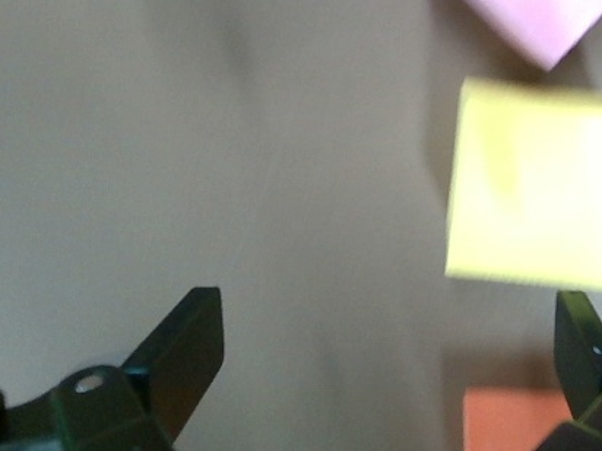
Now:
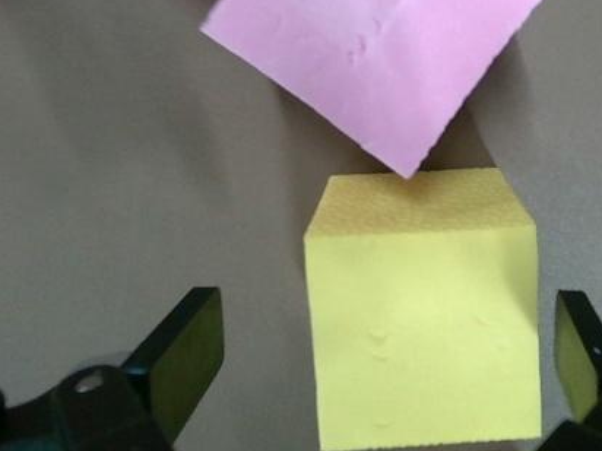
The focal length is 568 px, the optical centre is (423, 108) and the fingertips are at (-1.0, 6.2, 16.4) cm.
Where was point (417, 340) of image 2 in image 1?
[536, 193]
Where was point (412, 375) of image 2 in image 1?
[527, 221]
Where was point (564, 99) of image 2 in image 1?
out of view
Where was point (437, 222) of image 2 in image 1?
[566, 105]
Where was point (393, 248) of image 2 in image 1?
[532, 116]
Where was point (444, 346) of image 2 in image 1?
[557, 202]
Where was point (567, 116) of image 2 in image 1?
out of view
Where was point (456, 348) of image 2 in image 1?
[566, 205]
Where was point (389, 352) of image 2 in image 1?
[512, 199]
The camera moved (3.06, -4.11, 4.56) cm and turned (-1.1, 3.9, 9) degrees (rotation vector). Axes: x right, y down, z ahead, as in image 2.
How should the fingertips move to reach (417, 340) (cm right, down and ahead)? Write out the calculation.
Match in image 1: (536, 193)
Lens distortion: small
With the camera's turn undone = (536, 193) rotated by (1.1, -3.9, -9) degrees = (507, 166)
Disparity in y = 166 - 340 = -174 px
Pixels from centre = 166 - 108 = 58 px
Depth = (focal length * move down - pixels from centre * move ahead) / disparity = (568 * (-4.11) - 58 * 4.56) / (-174) = (-2334.48 - 264.48) / (-174) = -2598.96 / (-174) = 14.9 cm
Right of the camera = (x - centre x) * depth / focal length = (417 - 423) * 14.9 / 568 = -0.2 cm
Down from the camera = (y - centre y) * depth / focal length = (340 - 108) * 14.9 / 568 = 6.1 cm
From the fingertips = (right, down, depth) - fingertips = (-0.2, 6.1, 14.9) - (-1.0, 6.2, 16.4) = (0.8, -0.1, -1.5) cm
Between the fingers? yes
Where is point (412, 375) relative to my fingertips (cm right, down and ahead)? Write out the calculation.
Match in image 1: (527, 221)
Lens distortion: small
With the camera's turn undone = (527, 221) rotated by (1.1, -3.9, -9) degrees = (503, 194)
Disparity in y = 194 - 375 = -181 px
Pixels from centre = 194 - 108 = 86 px
Depth = (focal length * move down - pixels from centre * move ahead) / disparity = (568 * (-4.11) - 86 * 4.56) / (-181) = (-2334.48 - 392.16) / (-181) = -2726.64 / (-181) = 15.1 cm
Right of the camera = (x - centre x) * depth / focal length = (412 - 423) * 15.1 / 568 = -0.3 cm
Down from the camera = (y - centre y) * depth / focal length = (375 - 108) * 15.1 / 568 = 7.1 cm
From the fingertips = (right, down, depth) - fingertips = (-0.3, 7.1, 15.1) - (-1.0, 6.2, 16.4) = (0.7, 0.9, -1.3) cm
Between the fingers? yes
